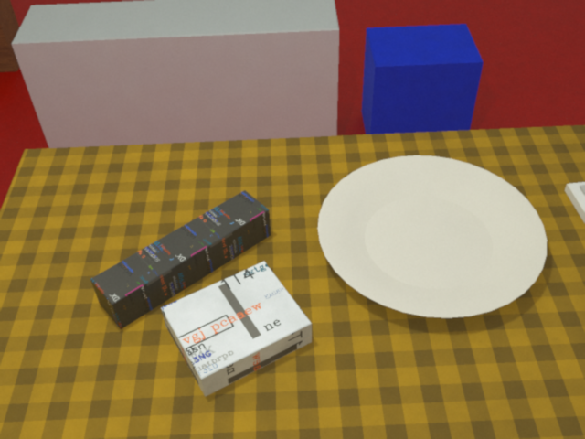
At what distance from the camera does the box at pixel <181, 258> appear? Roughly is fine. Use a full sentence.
The distance from the camera to the box at pixel <181, 258> is 65 cm.
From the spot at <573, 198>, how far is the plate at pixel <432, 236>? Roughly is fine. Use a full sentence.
The spot at <573, 198> and the plate at pixel <432, 236> are 17 cm apart.
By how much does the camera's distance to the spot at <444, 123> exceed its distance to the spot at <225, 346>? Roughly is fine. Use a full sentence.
The extra depth of the spot at <444, 123> over the spot at <225, 346> is 152 cm.
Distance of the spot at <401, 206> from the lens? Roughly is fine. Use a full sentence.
The distance from the camera to the spot at <401, 206> is 74 cm.
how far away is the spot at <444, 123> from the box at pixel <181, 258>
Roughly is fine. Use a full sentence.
Between the box at pixel <181, 258> and the spot at <444, 123>, the distance is 161 cm.
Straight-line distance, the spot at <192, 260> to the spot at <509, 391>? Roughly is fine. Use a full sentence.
The 3D distance between the spot at <192, 260> and the spot at <509, 391> comes to 32 cm.
